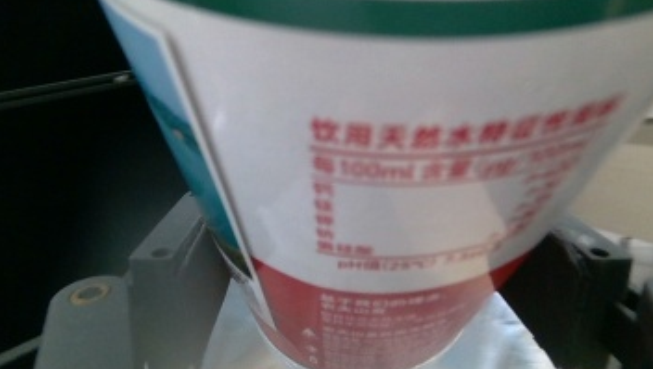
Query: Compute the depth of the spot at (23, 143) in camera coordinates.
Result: 37.6 in
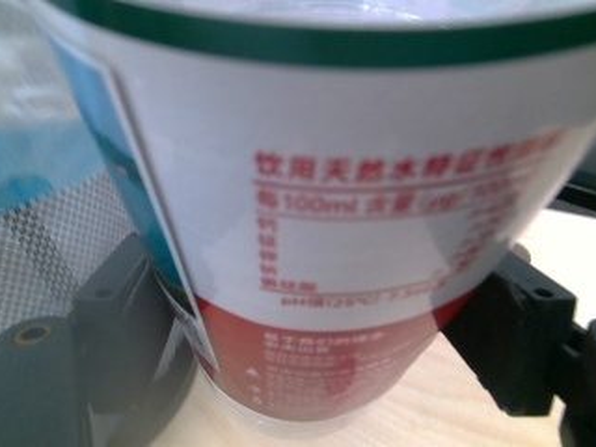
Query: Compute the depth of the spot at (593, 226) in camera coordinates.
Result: 15.6 in
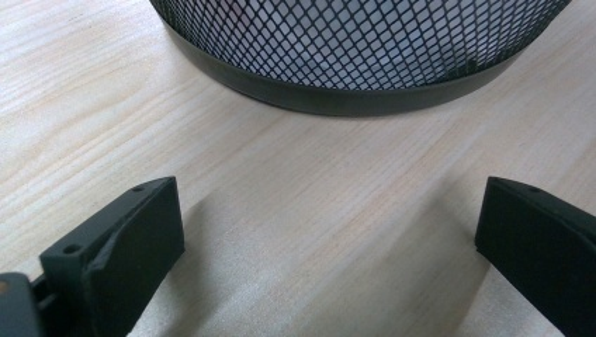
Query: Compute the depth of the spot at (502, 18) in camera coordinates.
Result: 4.8 in
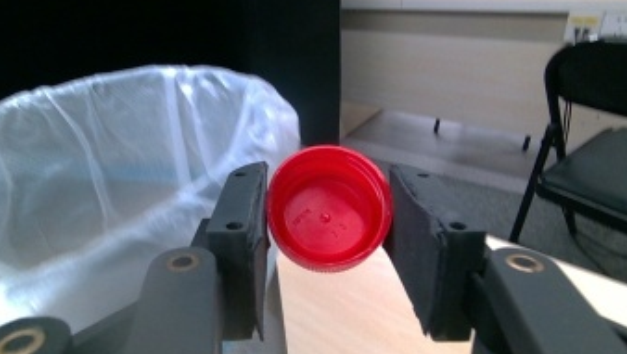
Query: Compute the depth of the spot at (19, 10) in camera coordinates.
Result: 39.5 in
